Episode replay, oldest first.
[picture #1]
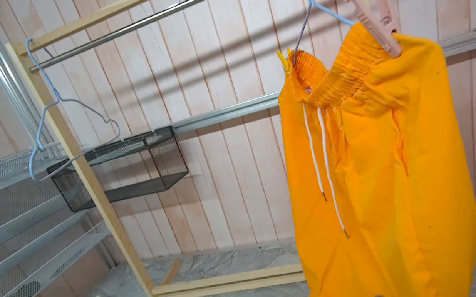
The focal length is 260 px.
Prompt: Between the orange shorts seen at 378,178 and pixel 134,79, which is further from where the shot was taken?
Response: pixel 134,79

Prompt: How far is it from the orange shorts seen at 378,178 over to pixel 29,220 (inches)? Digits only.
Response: 32.6

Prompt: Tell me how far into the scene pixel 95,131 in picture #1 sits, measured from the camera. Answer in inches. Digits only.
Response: 33.9

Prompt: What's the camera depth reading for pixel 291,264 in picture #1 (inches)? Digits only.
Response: 24.7

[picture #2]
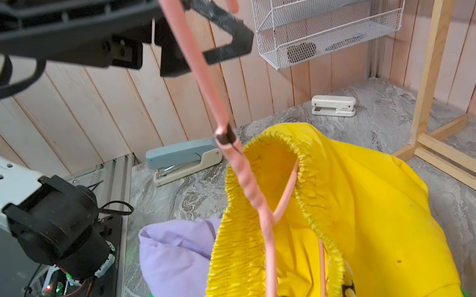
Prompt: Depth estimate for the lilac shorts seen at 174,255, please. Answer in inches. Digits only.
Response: 10.8

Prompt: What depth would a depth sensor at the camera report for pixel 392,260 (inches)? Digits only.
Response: 7.3

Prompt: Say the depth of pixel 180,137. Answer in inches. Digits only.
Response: 28.4

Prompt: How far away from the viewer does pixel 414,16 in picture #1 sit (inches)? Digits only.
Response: 19.7

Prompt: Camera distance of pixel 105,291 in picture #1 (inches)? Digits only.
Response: 33.4

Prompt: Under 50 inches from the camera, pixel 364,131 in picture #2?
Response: yes

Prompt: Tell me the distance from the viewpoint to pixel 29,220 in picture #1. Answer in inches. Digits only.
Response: 28.6

